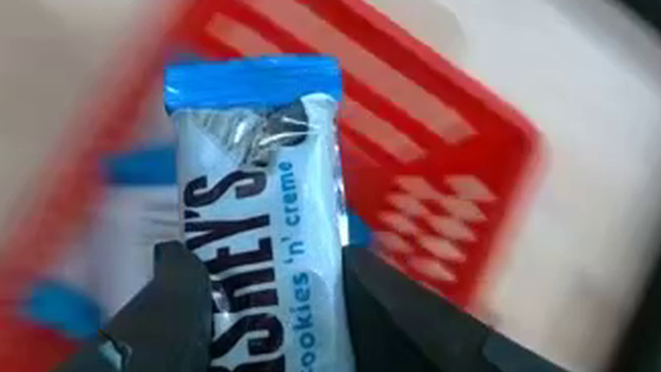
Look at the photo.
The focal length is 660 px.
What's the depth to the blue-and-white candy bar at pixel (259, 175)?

Around 4.0 inches.

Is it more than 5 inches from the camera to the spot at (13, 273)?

Yes.

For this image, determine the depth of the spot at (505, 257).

Around 10.4 inches.

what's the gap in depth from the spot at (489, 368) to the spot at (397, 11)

Around 7.2 inches.

